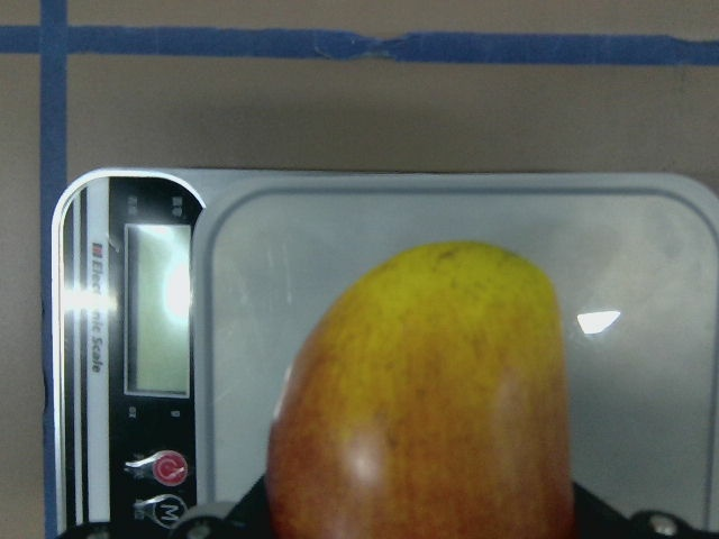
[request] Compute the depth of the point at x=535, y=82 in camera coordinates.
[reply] 19 cm.
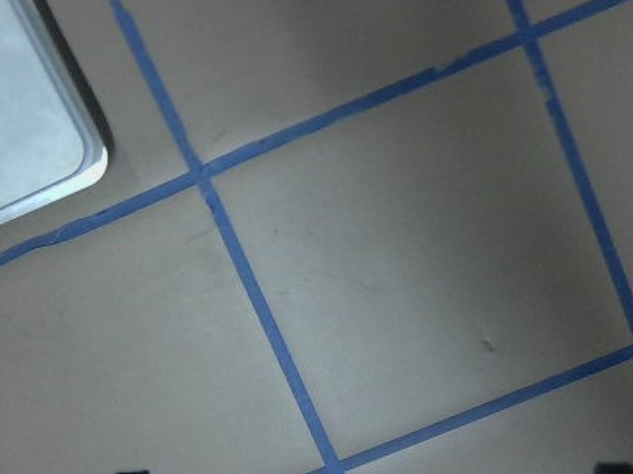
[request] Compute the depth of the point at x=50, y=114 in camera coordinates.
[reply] 45 cm.
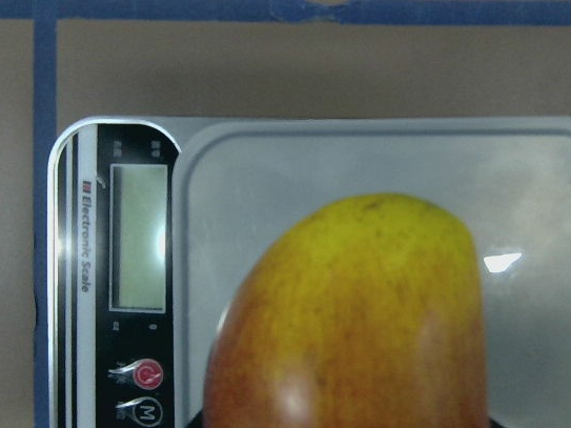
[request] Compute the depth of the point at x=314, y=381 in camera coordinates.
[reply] 11 cm.
